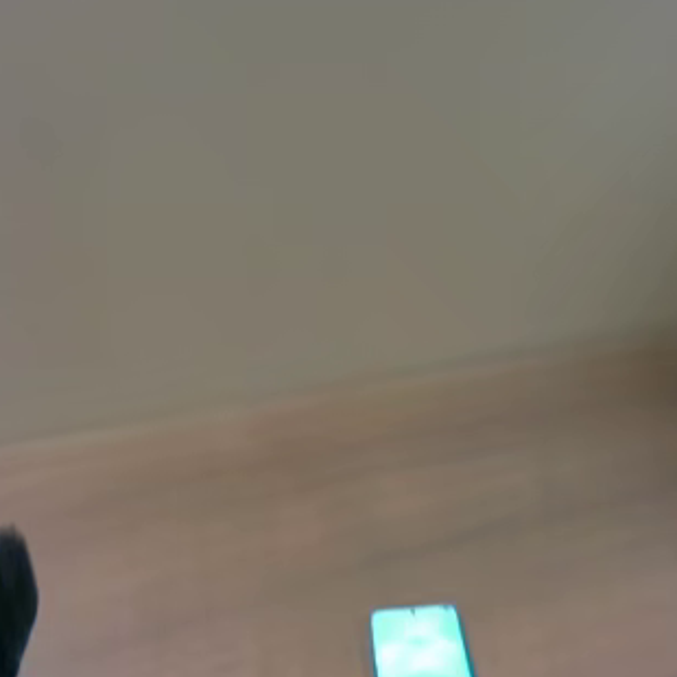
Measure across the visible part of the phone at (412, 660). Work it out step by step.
Real size ~ 6.7 cm
Edge pixels: (376, 664), (468, 655)
Apparent size = sqrt((468 - 376)**2 + (664 - 655)**2) = 92 px
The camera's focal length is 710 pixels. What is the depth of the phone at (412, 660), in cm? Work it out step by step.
Depth = focal length * real size / apparent size = 710 * 6.7 / 92 = 51.7 cm
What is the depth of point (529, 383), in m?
0.799
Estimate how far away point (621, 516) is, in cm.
64.6
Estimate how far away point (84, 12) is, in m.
0.480
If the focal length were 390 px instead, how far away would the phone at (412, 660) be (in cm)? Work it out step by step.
Depth = focal length * real size / apparent size = 390 * 6.7 / 92 = 28.4 cm
